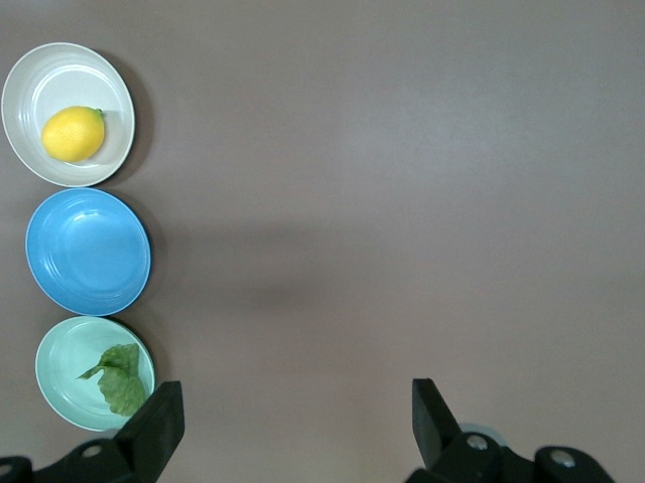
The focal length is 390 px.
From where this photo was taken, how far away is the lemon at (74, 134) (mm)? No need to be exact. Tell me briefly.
The depth is 521 mm.

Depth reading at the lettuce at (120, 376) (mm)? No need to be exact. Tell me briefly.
That's 584 mm.

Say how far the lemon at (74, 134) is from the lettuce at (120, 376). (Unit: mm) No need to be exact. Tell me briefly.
Just about 356 mm.

